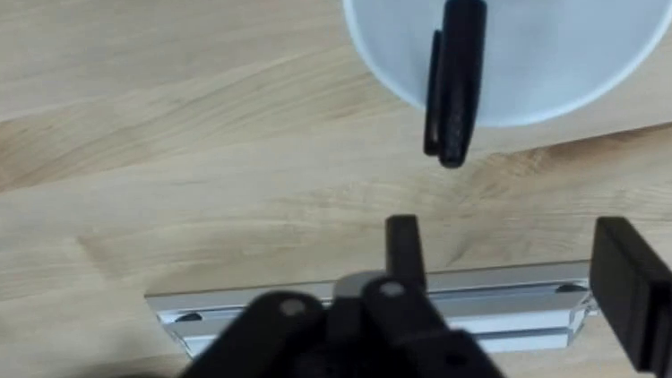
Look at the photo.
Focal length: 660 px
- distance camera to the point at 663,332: 13 cm
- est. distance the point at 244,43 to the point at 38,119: 12 cm
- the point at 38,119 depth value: 35 cm
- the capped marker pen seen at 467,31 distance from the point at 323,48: 16 cm
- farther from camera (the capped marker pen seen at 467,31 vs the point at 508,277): the point at 508,277
